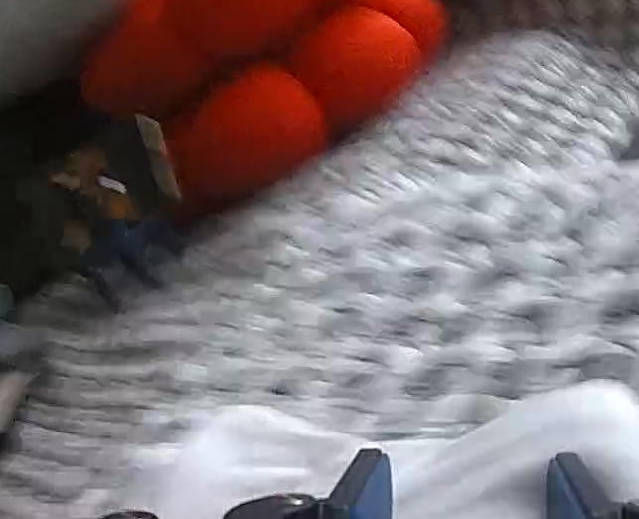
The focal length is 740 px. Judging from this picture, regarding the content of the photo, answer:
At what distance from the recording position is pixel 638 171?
0.301 m

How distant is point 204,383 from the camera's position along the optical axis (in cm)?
35.9

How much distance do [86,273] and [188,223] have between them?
111mm

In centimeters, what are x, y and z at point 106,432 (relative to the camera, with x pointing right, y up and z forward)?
(-13.2, -10.1, 42.8)

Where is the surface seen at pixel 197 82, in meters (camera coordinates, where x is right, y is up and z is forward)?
(-0.112, 0.157, 0.644)

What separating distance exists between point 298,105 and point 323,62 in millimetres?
46

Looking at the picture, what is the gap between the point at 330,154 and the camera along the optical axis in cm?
62.5

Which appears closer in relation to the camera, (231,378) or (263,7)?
(231,378)

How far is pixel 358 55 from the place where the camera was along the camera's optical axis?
2.029ft

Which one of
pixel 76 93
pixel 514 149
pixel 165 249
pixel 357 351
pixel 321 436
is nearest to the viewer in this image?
pixel 321 436

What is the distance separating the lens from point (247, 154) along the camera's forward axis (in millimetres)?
613

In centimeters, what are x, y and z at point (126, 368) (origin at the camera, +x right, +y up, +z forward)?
(-13.3, -7.2, 49.2)

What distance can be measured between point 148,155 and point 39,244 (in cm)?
14.8

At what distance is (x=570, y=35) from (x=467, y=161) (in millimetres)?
242

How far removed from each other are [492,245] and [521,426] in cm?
16.0

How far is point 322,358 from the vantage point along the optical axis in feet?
1.024

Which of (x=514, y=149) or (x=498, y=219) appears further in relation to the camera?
(x=514, y=149)

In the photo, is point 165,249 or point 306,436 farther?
point 165,249

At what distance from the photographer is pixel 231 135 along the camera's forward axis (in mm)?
613

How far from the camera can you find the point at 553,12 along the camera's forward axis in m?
0.677

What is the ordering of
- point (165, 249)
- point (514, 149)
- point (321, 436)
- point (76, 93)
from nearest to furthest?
point (321, 436), point (514, 149), point (165, 249), point (76, 93)

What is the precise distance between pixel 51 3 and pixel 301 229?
35.2cm

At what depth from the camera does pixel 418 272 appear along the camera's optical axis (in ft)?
1.086
